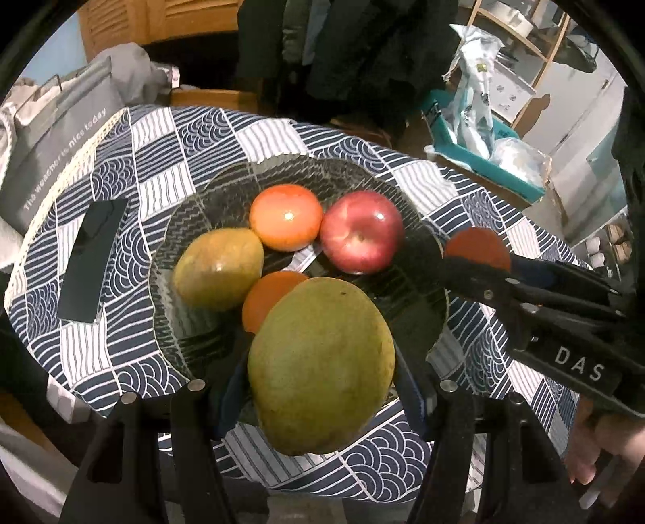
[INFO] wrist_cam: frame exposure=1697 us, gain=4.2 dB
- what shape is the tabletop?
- roughly round
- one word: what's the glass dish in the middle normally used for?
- Serving
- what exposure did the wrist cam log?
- 1697 us
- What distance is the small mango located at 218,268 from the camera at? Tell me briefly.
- 0.163 m, roughly.
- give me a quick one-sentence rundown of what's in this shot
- A black gripper reaches over a round table with a blue and white patterned cloth, where a dark bowl holds several pieces of fruit.
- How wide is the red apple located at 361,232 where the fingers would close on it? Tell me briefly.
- 0.066 m, roughly.
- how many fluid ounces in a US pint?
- There are 16 US fluid ounces in a US pint.
